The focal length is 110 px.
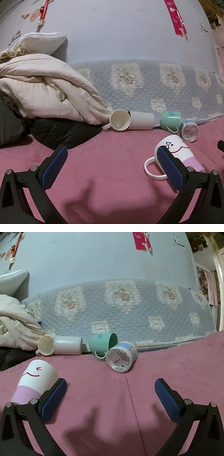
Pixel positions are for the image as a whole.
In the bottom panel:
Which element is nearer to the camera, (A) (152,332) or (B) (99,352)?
(B) (99,352)

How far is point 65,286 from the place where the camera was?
51.7cm

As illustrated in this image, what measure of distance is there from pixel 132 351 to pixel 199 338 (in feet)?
1.618

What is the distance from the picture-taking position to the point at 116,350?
1.011 feet

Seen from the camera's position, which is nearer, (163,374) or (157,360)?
(163,374)

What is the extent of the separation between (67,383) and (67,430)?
12.8 centimetres

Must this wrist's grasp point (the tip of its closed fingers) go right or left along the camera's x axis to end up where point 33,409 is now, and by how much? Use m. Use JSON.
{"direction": "left", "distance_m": 0.058}

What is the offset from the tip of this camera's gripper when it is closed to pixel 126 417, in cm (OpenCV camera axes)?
(2.6, 9.1, 2.8)

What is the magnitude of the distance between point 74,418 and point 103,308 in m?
0.485

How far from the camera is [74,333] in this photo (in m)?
0.514

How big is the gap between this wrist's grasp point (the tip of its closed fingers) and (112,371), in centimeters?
19.1

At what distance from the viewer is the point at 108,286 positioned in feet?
1.670

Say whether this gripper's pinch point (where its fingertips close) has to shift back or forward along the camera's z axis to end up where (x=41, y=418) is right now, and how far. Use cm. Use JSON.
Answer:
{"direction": "back", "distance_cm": 7.8}

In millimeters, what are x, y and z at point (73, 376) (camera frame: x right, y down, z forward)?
(-104, 86, 264)

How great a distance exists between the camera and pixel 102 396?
0.674 feet

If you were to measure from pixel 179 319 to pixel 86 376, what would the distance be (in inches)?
22.28

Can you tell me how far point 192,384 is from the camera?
0.581 ft

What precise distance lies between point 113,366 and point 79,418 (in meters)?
0.196

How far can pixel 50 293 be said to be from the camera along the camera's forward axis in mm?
512

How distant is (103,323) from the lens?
0.515 m

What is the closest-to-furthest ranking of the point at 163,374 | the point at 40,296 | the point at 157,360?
the point at 163,374
the point at 157,360
the point at 40,296

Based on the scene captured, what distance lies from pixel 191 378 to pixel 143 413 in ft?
0.487

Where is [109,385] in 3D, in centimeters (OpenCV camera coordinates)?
(-0.5, 10.2, 24.5)

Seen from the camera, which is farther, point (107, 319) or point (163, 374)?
point (107, 319)

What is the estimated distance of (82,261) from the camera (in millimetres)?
522

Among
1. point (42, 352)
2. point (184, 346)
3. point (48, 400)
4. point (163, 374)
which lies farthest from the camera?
point (184, 346)

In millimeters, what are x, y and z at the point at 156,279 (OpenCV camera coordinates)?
(290, -424, 562)
